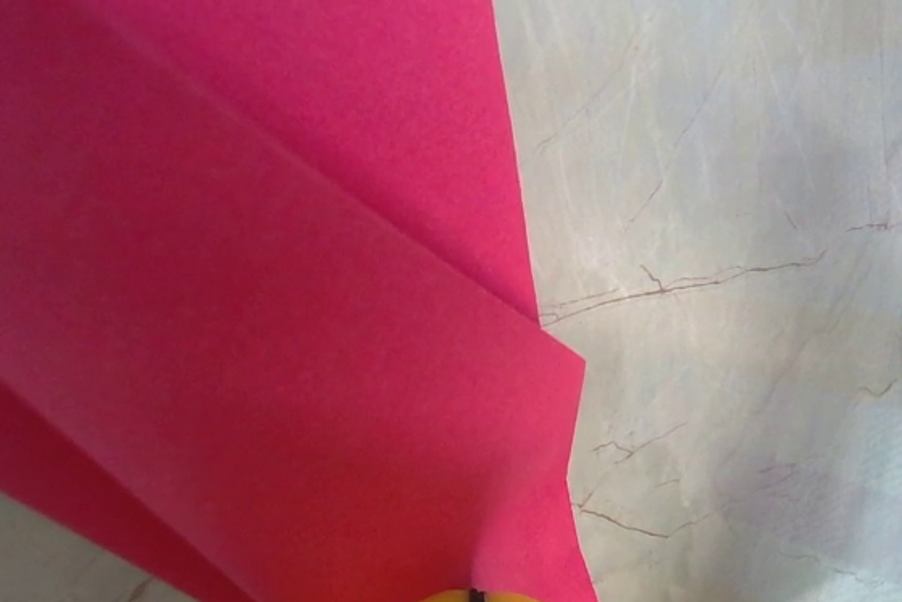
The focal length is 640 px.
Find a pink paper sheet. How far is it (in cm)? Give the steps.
Pixel: (179, 294)
Edges: (109, 490), (326, 181)
Apparent size = sqrt((326 - 109)**2 + (490 - 181)**2) = 378 px
True size ~ 3.7 cm
Distance = focal length * true size / apparent size = 640 * 3.7 / 378 = 6.3 cm
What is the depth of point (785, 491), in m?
0.16
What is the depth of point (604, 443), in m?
0.11
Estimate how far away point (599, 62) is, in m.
0.09
